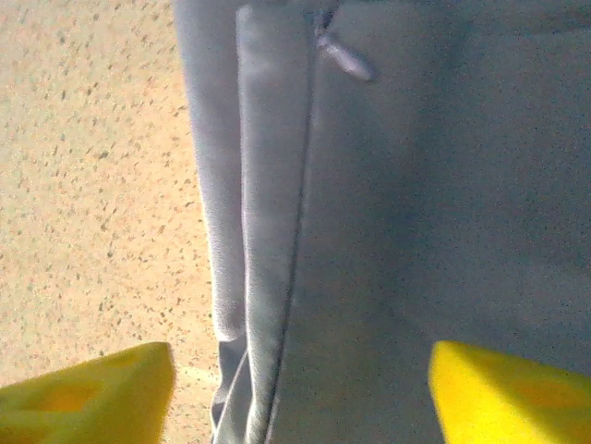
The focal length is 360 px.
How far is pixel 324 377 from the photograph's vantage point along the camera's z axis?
12.4cm

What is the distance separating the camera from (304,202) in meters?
0.114

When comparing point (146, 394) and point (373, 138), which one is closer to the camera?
point (146, 394)

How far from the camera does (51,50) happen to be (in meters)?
0.220

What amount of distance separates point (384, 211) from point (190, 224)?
0.413ft

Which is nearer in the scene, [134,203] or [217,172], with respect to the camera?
[217,172]

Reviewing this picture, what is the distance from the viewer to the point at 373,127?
112 millimetres

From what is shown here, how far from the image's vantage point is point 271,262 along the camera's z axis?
12.0 cm

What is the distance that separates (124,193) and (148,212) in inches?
0.79

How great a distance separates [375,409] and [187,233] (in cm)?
13.3

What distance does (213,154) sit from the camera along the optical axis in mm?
132

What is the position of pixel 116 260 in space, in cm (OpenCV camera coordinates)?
(-11.2, 2.2, 22.4)

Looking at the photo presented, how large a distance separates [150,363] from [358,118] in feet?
0.286

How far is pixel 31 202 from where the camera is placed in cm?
24.0

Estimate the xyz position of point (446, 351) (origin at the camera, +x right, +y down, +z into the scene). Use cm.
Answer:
(3.5, 3.0, 8.4)

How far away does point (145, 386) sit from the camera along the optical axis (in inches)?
3.06

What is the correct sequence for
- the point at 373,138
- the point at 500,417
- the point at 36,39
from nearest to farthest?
1. the point at 500,417
2. the point at 373,138
3. the point at 36,39
